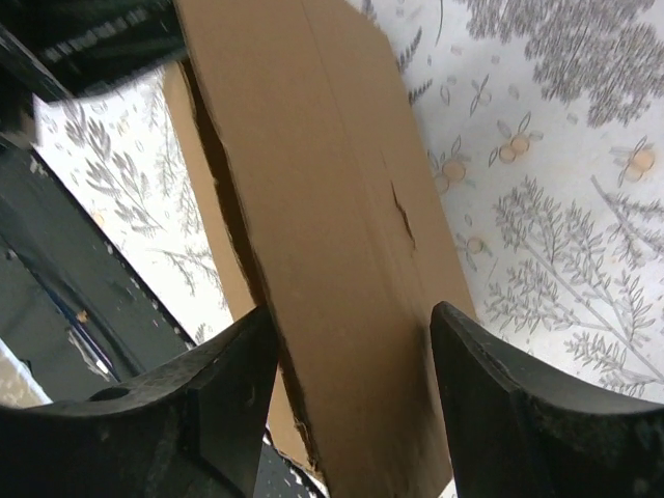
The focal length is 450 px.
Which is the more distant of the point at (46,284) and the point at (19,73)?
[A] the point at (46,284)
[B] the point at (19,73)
A
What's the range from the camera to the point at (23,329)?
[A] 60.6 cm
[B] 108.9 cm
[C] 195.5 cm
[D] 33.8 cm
D
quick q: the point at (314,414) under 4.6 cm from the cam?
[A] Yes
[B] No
B
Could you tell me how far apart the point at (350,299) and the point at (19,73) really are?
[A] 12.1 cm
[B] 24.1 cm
A
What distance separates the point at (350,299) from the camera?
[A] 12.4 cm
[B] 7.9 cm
A
